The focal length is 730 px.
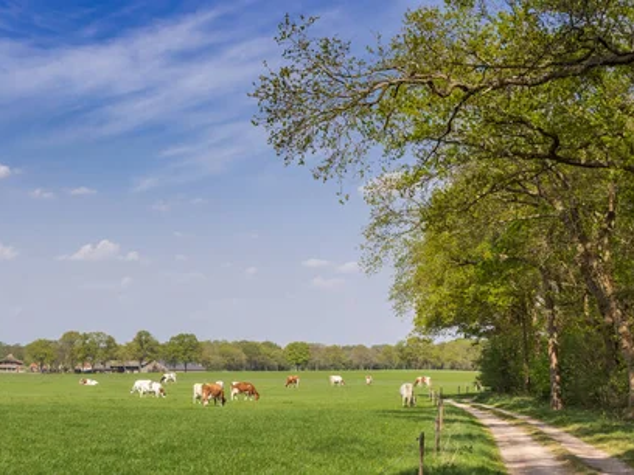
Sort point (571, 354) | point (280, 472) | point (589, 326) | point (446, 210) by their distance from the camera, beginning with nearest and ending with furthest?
point (280, 472)
point (446, 210)
point (589, 326)
point (571, 354)

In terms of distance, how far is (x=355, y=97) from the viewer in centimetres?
1861

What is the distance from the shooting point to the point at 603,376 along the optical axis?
44708 mm

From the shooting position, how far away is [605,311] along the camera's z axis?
122 feet

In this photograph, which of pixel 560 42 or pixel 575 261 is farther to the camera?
pixel 575 261

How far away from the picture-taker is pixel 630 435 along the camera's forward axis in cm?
2642

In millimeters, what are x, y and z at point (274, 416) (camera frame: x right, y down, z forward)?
(-2706, 11312, 45648)

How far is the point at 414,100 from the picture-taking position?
22115mm

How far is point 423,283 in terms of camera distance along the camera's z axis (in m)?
62.3

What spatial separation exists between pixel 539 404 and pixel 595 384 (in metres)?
6.64

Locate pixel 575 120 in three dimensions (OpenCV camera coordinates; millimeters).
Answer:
(8261, -3752, 23542)

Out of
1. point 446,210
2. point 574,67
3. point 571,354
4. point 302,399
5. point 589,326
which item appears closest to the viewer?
point 574,67

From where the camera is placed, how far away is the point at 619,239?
3527cm

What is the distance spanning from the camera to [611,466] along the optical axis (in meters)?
21.1

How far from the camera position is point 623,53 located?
16.6m

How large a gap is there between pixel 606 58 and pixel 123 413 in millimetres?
40249

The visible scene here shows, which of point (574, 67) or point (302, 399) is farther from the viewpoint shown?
point (302, 399)

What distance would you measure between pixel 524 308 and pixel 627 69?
1525 inches

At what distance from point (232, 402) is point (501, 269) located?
37636 mm

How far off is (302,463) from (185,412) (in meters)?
30.0

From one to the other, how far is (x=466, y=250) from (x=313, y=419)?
14.8 m

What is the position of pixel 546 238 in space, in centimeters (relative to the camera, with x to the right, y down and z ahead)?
(1173, 4, 3767)

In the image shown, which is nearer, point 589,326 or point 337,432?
point 337,432
